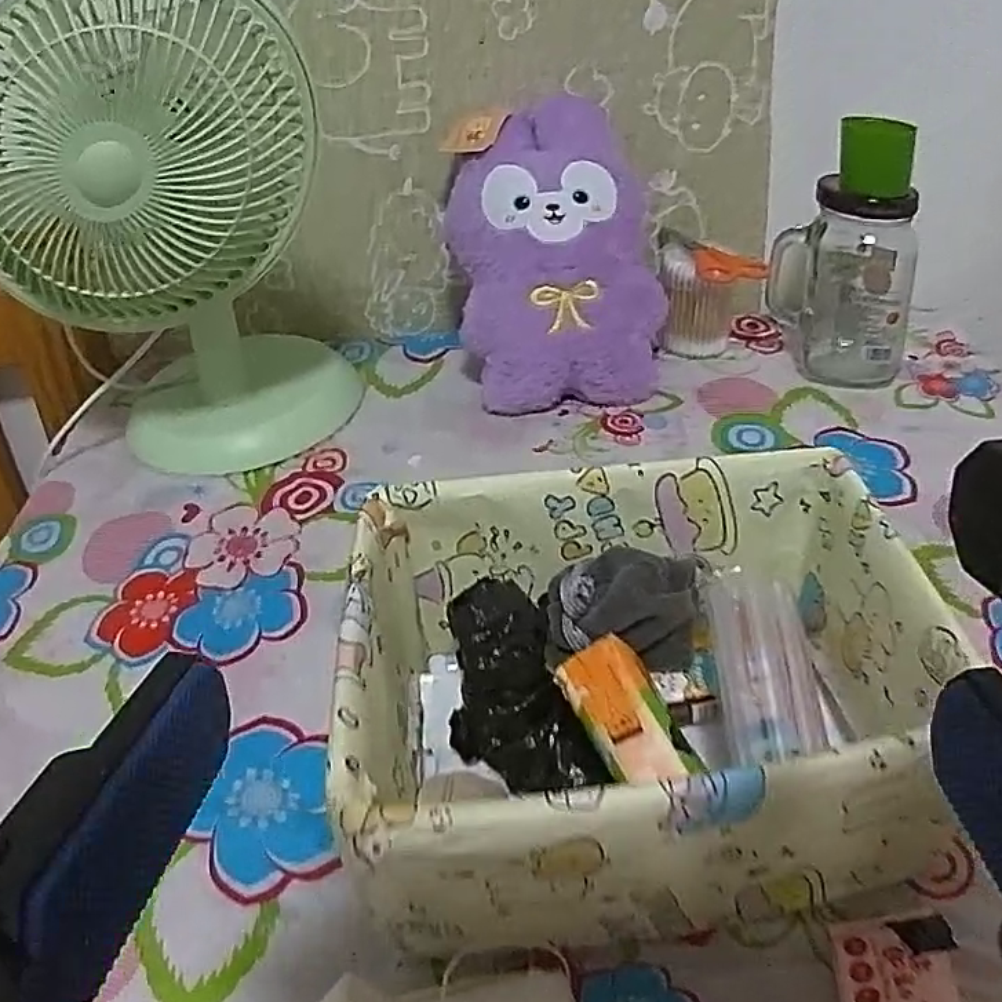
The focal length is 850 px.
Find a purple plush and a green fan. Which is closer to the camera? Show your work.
Purple plush: pixel (539, 217), depth ≈ 54.9 cm
Green fan: pixel (126, 130), depth ≈ 35.7 cm
Compare the depths: 35.7 < 54.9
Answer: green fan
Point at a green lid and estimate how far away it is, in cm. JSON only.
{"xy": [877, 149], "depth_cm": 50.9}
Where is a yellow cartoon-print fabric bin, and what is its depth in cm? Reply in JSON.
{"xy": [731, 845], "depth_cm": 21.6}
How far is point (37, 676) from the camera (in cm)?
35.2
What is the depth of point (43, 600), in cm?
40.1
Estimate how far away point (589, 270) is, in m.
0.546
